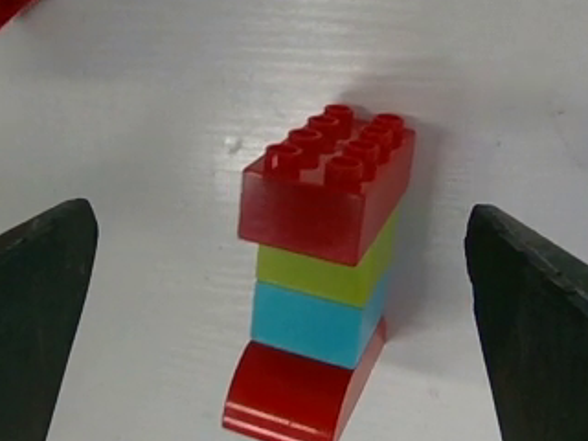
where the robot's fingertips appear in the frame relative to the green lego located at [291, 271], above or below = above
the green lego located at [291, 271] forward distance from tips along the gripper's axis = 0.6 inches
